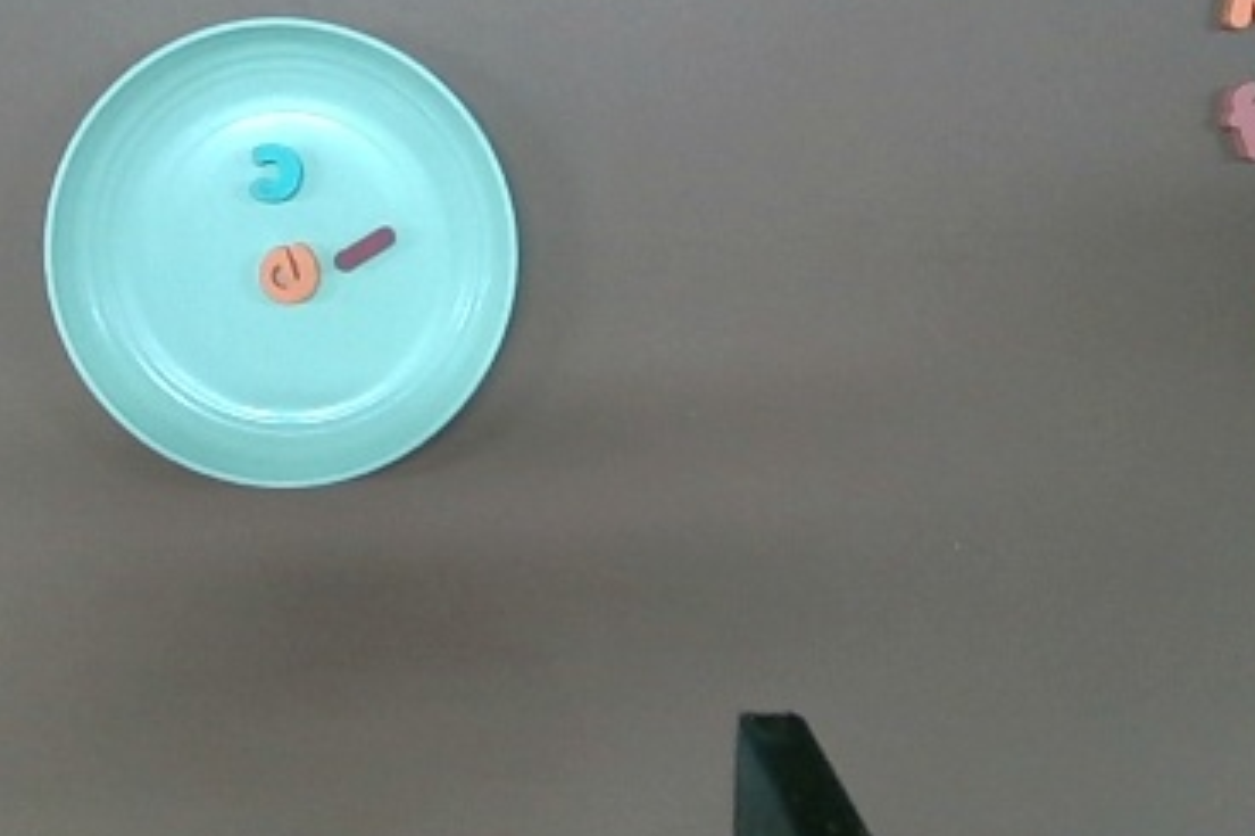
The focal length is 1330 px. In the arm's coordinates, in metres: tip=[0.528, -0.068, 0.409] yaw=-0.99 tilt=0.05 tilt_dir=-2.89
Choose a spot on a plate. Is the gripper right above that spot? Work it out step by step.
Plate: pixel (274, 339)
Spot straight below the gripper: (424, 262)
Offset right in the picture ≈ -0.066 m
Offset up in the picture ≈ -0.032 m
Picture right, in the arm's axes = (cos(yaw), sin(yaw)) = (cos(-0.99), sin(-0.99)) = (0.549, -0.836)
Picture up, in the arm's axes = (-sin(yaw), cos(yaw)) = (0.836, 0.549)
Move = offset right × picture right + offset up × picture up = -0.066 × (0.549, -0.836) + (-0.032) × (0.836, 0.549) = (-0.063, 0.038) m
Goal = tip + move = (0.528, -0.068) + (-0.063, 0.038) = (0.465, -0.030) m
Distance to move = √((-0.063)² + 0.038²) = 0.074 m
Lined up (within 0.02 m)? 0.074 ≥ 0.02, so no
